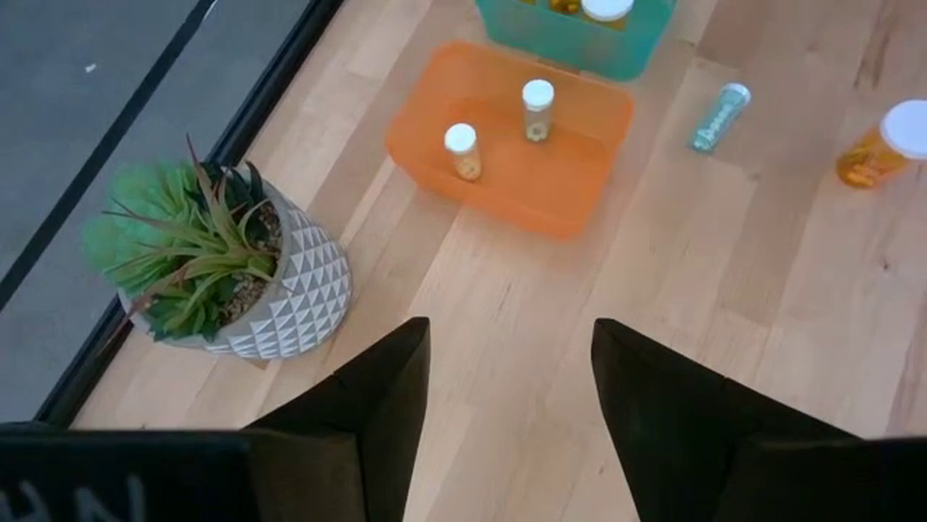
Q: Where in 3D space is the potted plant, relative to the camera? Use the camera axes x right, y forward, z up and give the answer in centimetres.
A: -15.2, 29.4, -0.3
